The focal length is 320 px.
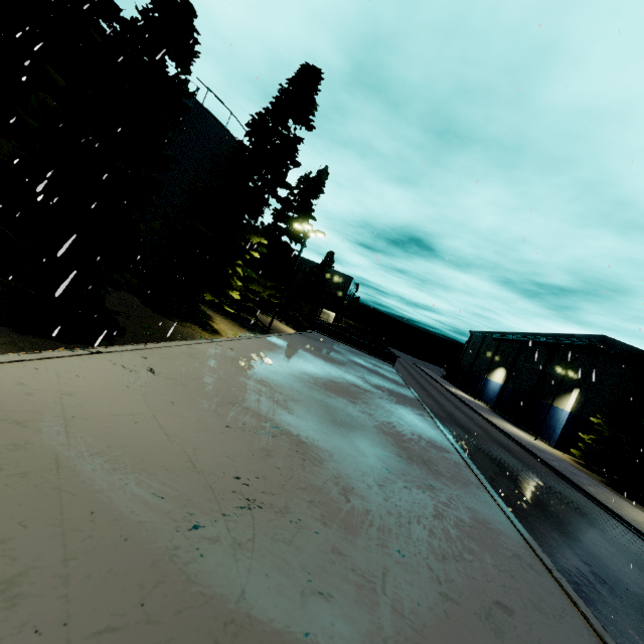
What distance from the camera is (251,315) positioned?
29219 millimetres

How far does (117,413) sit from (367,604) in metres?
1.04

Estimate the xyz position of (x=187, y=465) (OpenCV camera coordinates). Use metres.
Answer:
(-0.45, 0.48, 1.08)

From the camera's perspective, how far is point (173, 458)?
42.9 inches

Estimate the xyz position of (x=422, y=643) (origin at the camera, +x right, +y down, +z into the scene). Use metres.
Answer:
(0.25, 0.79, 0.79)

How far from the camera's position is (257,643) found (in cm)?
64

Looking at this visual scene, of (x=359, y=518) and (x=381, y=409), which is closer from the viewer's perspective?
(x=359, y=518)

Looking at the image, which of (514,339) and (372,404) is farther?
(514,339)

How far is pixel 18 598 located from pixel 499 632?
1.18 metres

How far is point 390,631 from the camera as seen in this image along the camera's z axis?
79cm

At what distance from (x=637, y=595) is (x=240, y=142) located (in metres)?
28.2

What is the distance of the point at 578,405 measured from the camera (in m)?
41.8

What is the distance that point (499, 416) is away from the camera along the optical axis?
55.3 m

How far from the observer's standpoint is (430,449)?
245 cm

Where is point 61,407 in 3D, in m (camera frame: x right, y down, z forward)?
(-0.90, 0.29, 1.11)

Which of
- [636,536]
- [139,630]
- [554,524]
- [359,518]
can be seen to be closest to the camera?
[139,630]

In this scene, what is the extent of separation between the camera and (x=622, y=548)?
51.1 feet

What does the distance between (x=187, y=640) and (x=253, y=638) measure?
128 millimetres

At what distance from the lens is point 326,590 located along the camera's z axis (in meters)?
0.83

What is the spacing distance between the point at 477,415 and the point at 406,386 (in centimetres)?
4535

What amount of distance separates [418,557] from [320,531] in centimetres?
37

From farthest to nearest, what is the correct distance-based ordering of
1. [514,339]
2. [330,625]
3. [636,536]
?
[514,339]
[636,536]
[330,625]

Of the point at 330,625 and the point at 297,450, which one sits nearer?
the point at 330,625
